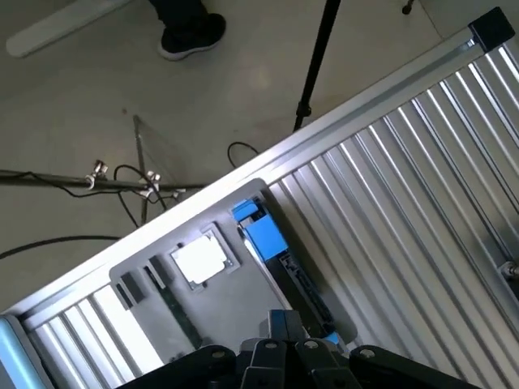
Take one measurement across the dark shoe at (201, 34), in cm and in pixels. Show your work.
Actual span ≈ 26.8 cm
Opposite edges: (158, 49), (226, 26)
Apparent span = √((226 − 158)² + (49 − 26)²) = 72 px
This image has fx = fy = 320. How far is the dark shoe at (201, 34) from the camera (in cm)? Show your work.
Depth = focal length × actual span / apparent span = 320 × 26.8 / 72 = 119.1 cm
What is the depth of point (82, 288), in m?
0.370
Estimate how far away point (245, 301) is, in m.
0.363
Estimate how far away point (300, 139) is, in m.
0.369
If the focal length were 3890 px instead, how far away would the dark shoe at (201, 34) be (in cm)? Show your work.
Depth = focal length × actual span / apparent span = 3890 × 26.8 / 72 = 1447.9 cm
